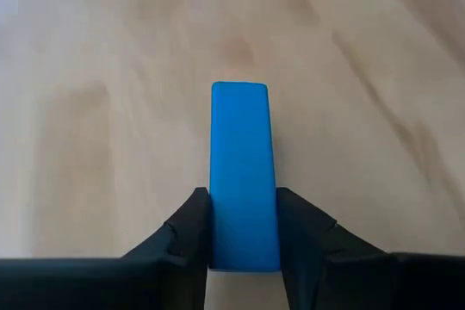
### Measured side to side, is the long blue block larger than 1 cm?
Yes.

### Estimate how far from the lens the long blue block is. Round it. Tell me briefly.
Somewhere near 10 cm.

